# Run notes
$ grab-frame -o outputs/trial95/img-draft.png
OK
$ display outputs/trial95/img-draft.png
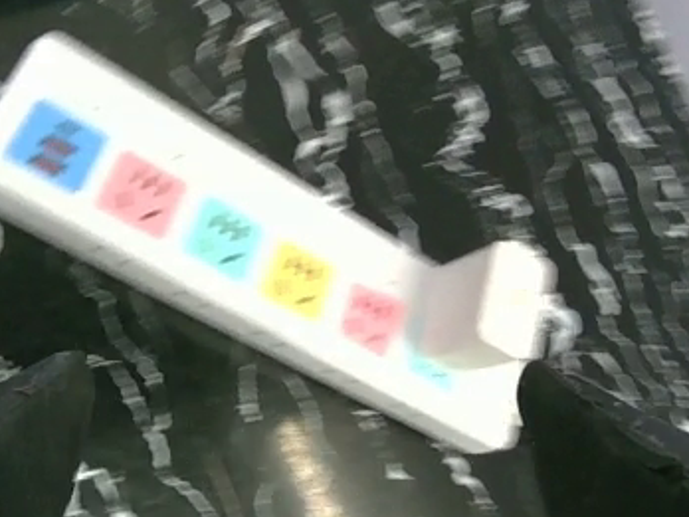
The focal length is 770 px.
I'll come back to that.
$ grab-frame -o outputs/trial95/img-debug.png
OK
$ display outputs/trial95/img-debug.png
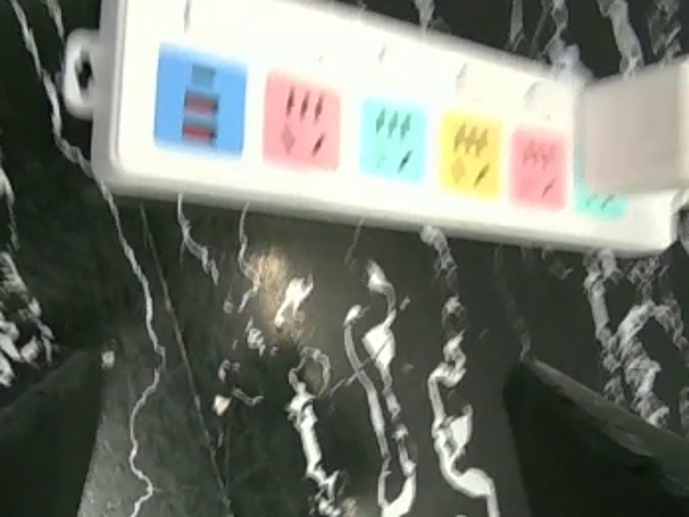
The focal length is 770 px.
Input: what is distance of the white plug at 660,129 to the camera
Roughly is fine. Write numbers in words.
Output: Thirteen inches
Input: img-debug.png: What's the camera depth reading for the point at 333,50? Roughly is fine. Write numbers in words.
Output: Twelve inches
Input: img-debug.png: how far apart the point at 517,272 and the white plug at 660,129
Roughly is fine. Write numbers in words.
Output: Four inches
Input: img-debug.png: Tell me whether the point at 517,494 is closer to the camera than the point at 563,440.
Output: No
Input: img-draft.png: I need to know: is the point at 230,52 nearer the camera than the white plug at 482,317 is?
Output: No
